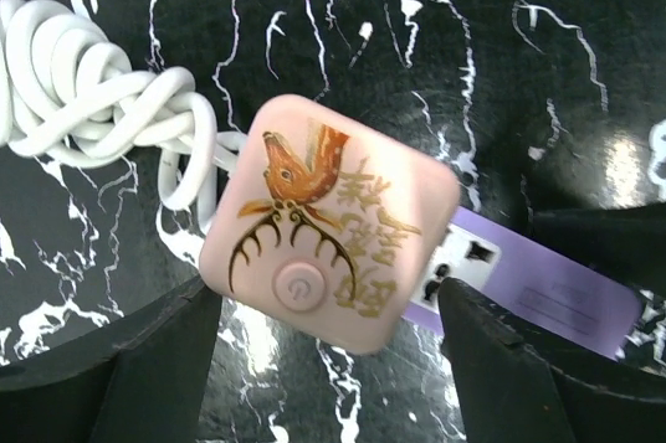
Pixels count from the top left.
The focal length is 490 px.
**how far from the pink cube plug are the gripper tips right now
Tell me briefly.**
I'd put it at 3.5 centimeters.

